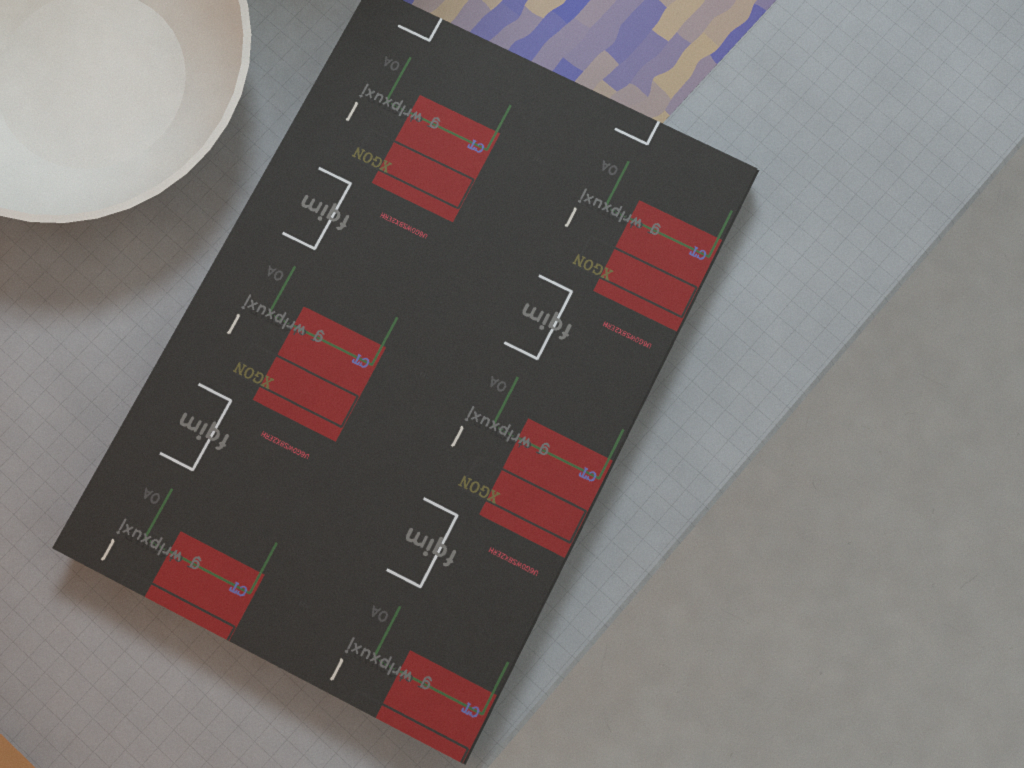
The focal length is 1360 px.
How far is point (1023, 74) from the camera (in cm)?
54.9
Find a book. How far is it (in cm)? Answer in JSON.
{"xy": [410, 371], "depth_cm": 50.8}
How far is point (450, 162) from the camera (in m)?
0.52
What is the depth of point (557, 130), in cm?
52.5
